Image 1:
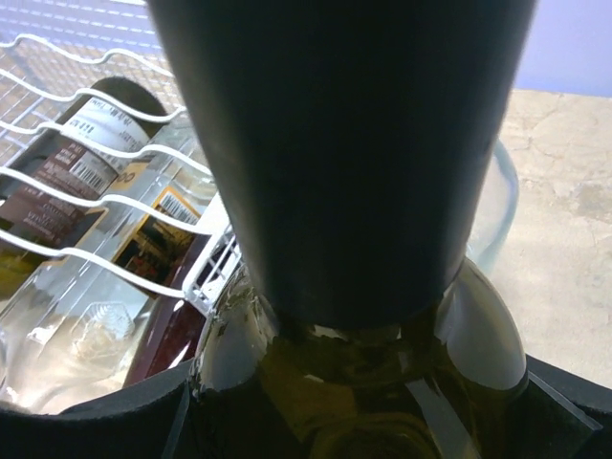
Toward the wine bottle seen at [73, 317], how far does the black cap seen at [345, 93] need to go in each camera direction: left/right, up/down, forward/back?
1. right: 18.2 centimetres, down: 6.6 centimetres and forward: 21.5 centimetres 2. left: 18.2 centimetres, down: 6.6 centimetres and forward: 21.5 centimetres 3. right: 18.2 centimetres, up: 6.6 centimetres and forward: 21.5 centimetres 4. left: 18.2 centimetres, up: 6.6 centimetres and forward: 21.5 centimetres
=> 2
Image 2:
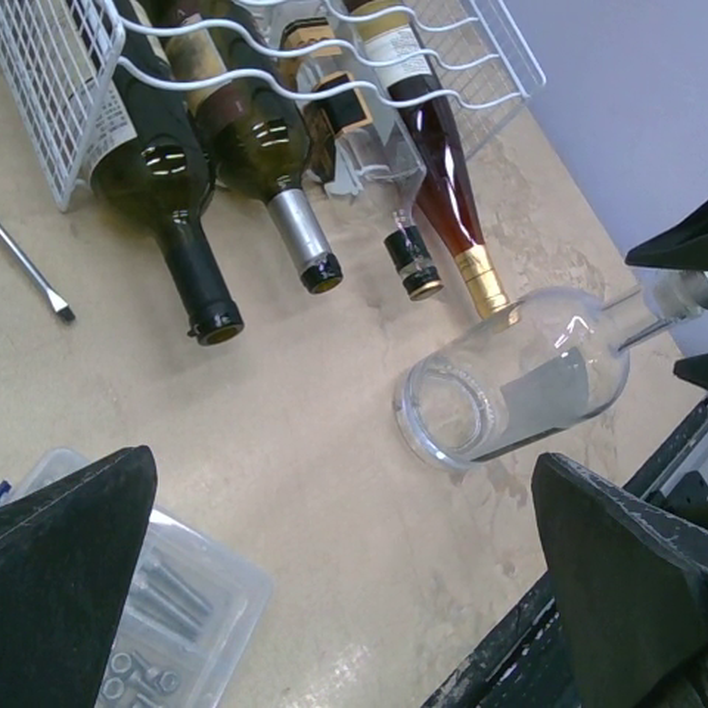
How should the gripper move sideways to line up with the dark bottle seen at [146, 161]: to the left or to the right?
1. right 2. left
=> 2
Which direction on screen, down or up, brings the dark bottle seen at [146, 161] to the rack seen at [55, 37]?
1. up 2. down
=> 1
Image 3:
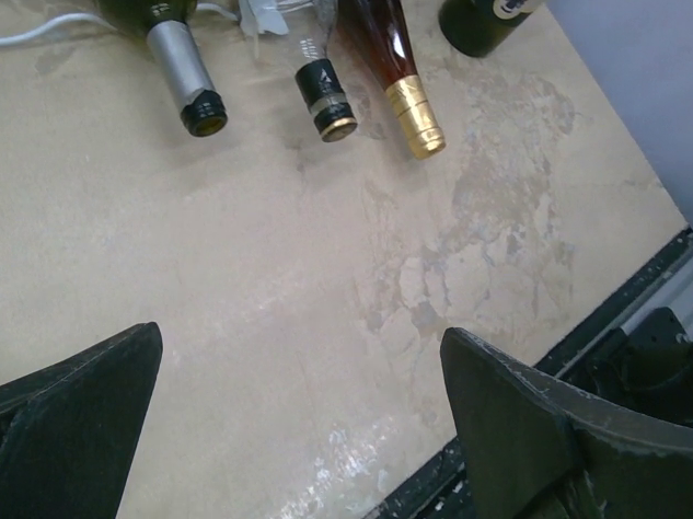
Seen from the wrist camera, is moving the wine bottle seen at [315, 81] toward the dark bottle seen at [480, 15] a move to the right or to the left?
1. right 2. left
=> 1
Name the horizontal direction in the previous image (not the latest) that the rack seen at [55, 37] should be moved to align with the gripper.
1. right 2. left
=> 1
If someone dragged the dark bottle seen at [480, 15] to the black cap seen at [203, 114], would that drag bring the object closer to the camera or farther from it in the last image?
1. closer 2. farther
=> 1
